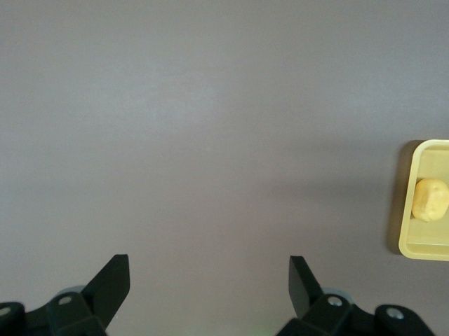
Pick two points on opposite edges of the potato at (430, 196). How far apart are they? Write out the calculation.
Physical size ≈ 8.8 cm
Edge pixels: (430, 178), (430, 221)
Size in pixels = 221 - 178 = 43 px
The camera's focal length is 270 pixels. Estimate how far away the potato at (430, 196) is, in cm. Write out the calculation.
Depth = focal length · physical size / size in pixels = 270 · 8.8 / 43 = 55.3 cm
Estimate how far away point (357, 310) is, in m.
0.106
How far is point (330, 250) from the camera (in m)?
0.620
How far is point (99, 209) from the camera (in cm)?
65.2
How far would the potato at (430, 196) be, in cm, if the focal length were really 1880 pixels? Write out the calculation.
Depth = focal length · physical size / size in pixels = 1880 · 8.8 / 43 = 384.7 cm
